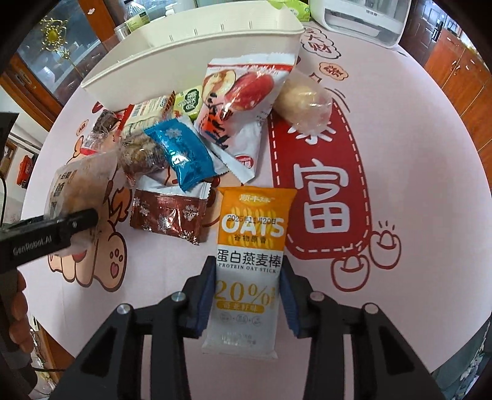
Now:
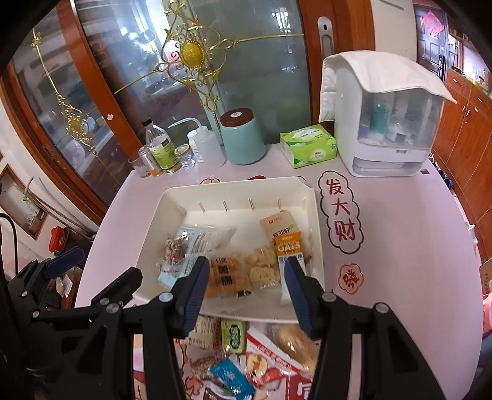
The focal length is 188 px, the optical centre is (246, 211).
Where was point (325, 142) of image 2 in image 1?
[298, 4]
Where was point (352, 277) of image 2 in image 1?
[335, 70]
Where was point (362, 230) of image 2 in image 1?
[339, 51]
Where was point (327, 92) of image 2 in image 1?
out of view
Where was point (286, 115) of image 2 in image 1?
out of view
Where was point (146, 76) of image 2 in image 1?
out of view
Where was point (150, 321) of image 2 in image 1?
on the gripper
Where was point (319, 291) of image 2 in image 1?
on the gripper
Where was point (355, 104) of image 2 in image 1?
out of view
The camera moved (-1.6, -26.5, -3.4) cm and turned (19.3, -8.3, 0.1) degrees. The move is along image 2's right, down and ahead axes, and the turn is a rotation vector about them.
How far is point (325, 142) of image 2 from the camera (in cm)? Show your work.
Same point in image 1: (298, 4)
Lens distortion: too large to triangulate
Depth by eye ~ 42.5 cm
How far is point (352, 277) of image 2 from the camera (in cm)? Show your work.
Same point in image 1: (335, 70)
Lens distortion: too large to triangulate
Depth by eye ~ 28.8 cm
